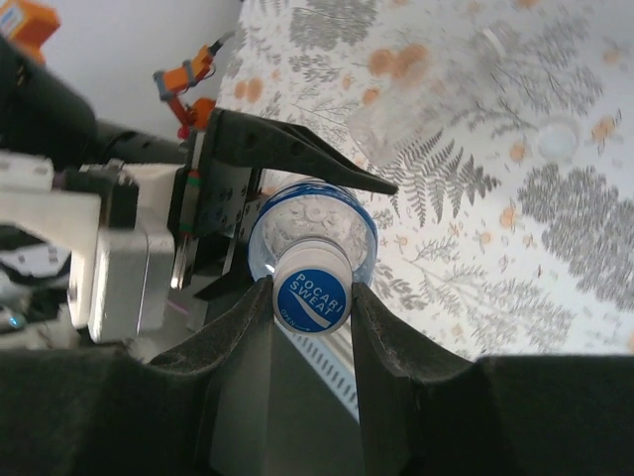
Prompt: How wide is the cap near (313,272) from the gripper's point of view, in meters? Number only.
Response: 0.027

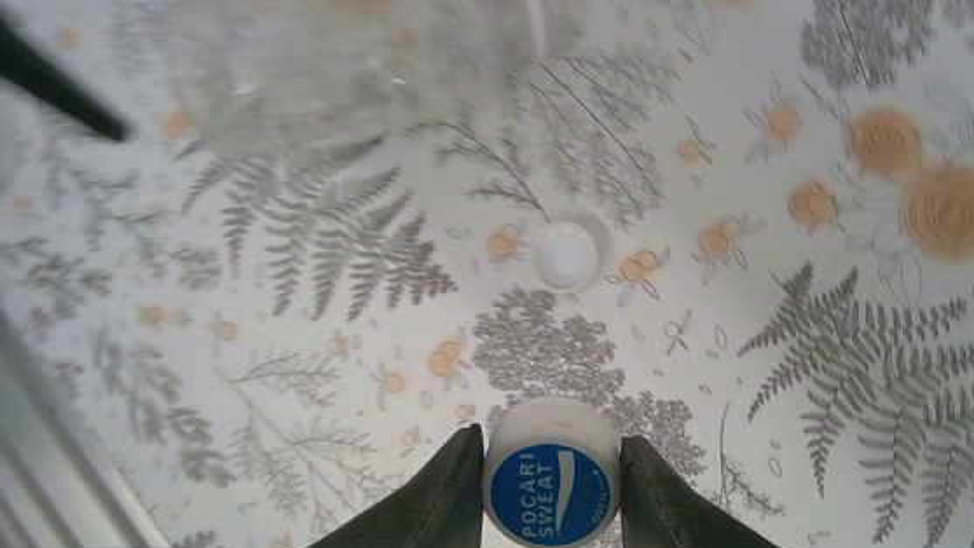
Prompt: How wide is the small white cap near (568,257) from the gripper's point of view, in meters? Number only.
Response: 0.028

